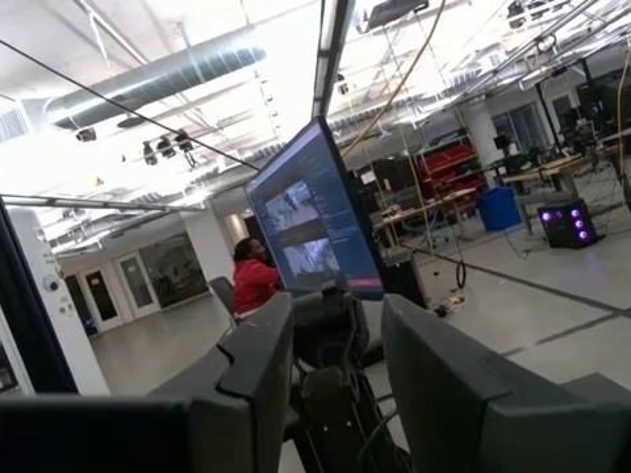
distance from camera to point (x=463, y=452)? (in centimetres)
approx. 6.4 cm
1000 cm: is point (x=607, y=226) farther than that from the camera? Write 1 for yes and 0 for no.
0
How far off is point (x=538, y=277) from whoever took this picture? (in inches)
approx. 153.3 in
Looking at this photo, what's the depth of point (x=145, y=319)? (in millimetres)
approx. 5249 mm
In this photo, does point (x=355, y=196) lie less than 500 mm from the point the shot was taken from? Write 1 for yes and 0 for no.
0
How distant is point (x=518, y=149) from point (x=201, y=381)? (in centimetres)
approx. 593.8 cm
